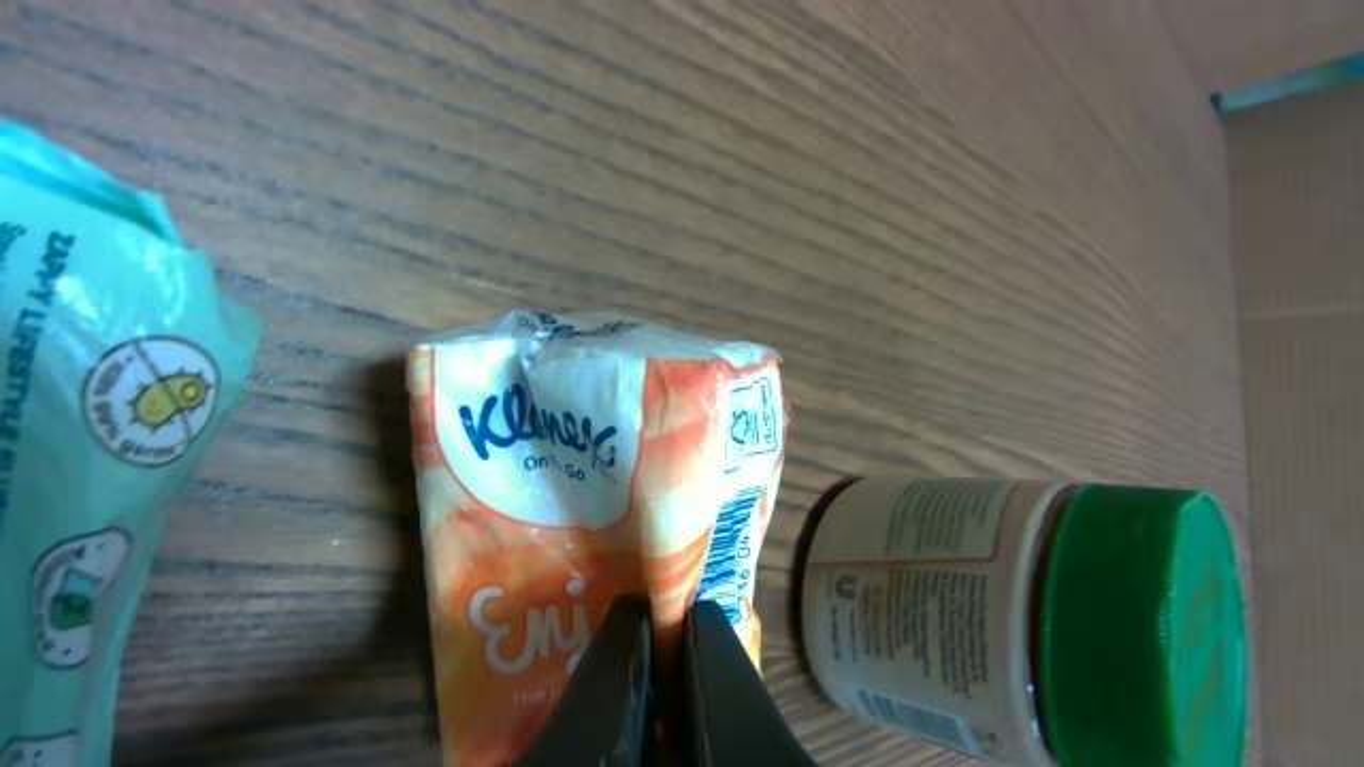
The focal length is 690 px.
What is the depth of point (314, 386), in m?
0.108
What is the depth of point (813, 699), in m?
0.185
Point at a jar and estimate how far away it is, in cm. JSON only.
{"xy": [1026, 614], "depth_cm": 13.8}
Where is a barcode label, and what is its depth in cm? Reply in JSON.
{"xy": [926, 723], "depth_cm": 15.7}
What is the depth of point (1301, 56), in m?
0.572
